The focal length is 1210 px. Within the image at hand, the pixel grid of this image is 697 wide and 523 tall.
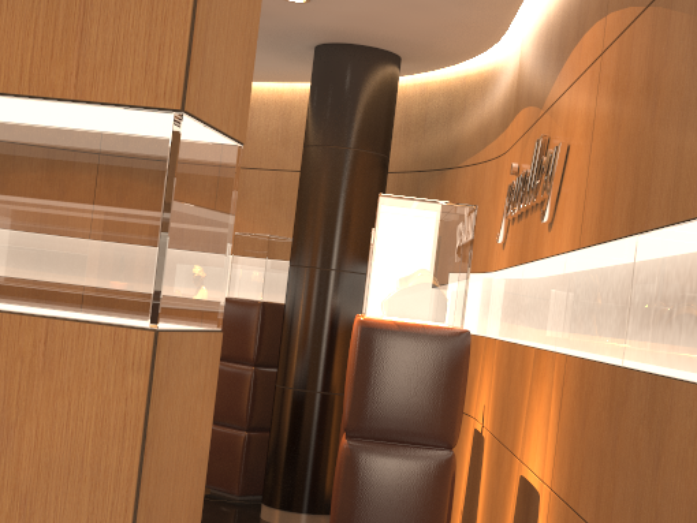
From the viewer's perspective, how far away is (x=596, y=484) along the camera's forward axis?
374cm

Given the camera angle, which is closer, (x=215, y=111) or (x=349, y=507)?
(x=215, y=111)

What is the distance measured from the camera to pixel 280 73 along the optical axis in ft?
31.8

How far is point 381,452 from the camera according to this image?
4813mm

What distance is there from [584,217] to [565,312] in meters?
0.41

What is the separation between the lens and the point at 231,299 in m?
9.26

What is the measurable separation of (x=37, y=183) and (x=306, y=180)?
20.0 feet

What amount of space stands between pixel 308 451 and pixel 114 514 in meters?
6.02

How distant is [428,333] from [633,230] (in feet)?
4.37

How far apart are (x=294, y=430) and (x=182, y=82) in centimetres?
616

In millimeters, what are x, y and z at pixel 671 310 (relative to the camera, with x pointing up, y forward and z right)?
(-128, 3124, 843)

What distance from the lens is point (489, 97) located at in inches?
320

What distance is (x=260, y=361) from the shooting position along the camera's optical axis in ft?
29.7

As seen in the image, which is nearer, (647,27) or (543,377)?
(647,27)

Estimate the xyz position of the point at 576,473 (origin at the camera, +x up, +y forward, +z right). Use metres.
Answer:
(-0.72, 4.09, 0.78)

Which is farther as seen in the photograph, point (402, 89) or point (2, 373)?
point (402, 89)

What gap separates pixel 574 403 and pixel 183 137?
2405 millimetres

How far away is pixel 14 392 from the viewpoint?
7.47 feet

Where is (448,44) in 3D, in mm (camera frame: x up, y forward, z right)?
(1414, 7950, 658)

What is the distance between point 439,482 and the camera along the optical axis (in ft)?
15.7

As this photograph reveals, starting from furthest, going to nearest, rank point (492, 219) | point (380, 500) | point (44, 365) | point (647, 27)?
point (492, 219) > point (380, 500) > point (647, 27) > point (44, 365)

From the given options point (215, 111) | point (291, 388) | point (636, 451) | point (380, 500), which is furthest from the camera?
point (291, 388)

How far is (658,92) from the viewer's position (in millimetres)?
3577
